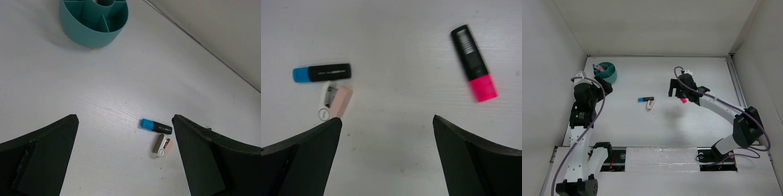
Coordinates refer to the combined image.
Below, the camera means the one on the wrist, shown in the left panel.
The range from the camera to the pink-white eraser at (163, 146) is 43.4 cm.
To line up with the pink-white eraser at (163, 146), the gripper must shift right.
